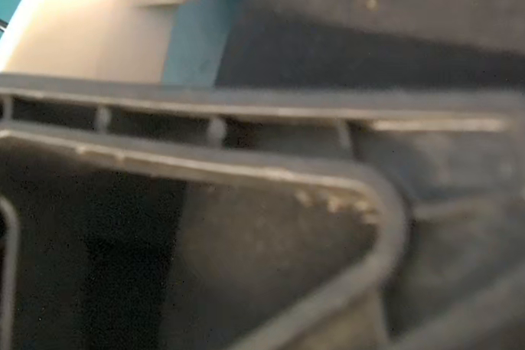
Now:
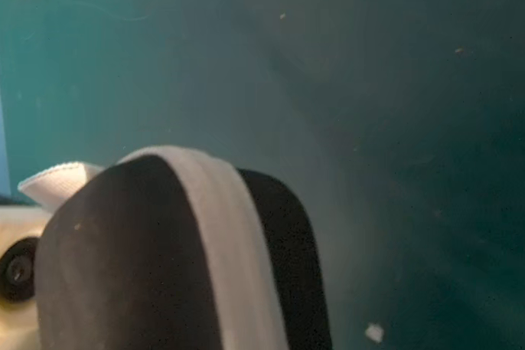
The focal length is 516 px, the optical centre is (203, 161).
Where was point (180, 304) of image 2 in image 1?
moved
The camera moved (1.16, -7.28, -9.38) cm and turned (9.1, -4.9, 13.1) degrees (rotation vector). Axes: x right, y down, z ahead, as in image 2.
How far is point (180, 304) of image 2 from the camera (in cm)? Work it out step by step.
Match in image 1: it moved, so can't triangulate
Depth by eye ≈ 7.7 cm
